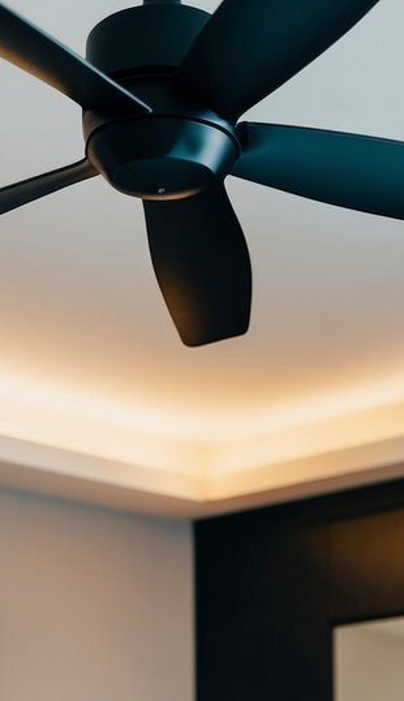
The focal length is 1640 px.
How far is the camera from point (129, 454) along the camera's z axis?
524cm

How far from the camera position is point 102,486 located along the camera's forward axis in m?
4.98

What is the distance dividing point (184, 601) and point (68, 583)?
1.72ft

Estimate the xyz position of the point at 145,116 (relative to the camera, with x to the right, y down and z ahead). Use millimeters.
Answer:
(-71, -293, 2064)

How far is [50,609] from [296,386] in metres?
1.05

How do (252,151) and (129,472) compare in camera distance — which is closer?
(252,151)

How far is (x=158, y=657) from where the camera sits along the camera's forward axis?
5382mm

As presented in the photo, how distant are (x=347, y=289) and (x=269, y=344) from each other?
48 centimetres

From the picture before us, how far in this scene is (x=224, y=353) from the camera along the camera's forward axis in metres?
4.48

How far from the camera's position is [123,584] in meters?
5.33

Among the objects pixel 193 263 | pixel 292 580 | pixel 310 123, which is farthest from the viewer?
pixel 292 580

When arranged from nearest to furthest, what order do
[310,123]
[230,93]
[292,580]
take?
[230,93]
[310,123]
[292,580]

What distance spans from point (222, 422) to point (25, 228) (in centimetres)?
180

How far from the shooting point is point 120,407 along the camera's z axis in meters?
5.07

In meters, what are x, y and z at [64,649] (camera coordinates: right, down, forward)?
(-0.43, 0.93, 5.08)

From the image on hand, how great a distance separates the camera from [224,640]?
213 inches

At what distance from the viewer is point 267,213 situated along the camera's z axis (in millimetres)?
3493

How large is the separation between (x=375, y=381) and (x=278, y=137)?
8.66 feet

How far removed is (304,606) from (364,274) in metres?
1.63

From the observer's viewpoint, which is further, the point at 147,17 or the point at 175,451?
the point at 175,451

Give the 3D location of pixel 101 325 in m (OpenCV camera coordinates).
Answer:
(-0.26, -0.07, 4.25)

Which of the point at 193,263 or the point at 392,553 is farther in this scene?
the point at 392,553

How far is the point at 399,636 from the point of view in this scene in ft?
16.9
